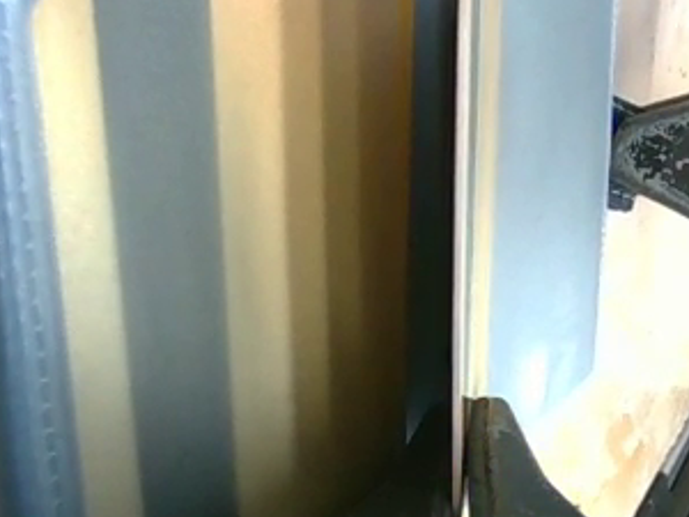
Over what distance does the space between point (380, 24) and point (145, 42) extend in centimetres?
3.8

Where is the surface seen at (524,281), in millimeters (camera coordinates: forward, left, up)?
(163, -30, -4)

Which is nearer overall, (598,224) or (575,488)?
(598,224)

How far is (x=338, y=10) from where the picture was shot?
0.103 m

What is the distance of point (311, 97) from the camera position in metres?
0.101

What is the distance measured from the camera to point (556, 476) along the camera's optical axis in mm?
233

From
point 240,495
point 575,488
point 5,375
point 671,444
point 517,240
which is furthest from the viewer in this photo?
point 671,444

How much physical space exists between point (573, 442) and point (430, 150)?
5.38 inches

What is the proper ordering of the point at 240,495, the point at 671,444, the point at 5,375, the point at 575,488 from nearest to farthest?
the point at 5,375
the point at 240,495
the point at 575,488
the point at 671,444

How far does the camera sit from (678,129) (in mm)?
196

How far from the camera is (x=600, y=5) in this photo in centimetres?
16.8

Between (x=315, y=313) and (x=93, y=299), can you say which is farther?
(x=315, y=313)

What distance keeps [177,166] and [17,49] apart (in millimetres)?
19

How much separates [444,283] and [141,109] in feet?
0.218

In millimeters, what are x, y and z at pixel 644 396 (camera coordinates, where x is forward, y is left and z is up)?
(301, -94, -43)

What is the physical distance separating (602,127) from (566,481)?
0.101 meters

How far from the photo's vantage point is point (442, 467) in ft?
0.370

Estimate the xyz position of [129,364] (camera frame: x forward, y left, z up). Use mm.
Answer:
(83, 17, -9)

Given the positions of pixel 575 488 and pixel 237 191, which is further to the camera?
pixel 575 488

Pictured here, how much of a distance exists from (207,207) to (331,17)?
2.6 cm

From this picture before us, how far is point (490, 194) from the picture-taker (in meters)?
0.145

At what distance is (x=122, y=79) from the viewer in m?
0.078

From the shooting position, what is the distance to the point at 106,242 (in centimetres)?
7.9
